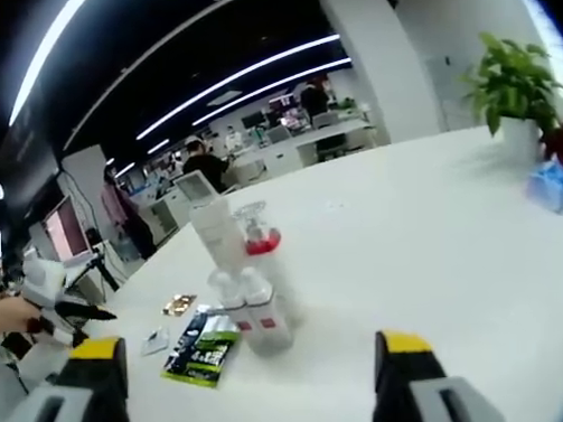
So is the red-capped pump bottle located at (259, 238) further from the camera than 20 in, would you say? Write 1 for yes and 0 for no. 0
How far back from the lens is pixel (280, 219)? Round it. Roughly 65 cm from the viewpoint.
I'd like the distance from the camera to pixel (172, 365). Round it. Its depth is about 26 cm.
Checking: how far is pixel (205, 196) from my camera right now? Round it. Estimated at 237 cm.
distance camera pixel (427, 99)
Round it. 216 cm, roughly.
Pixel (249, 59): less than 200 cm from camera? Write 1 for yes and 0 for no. 0
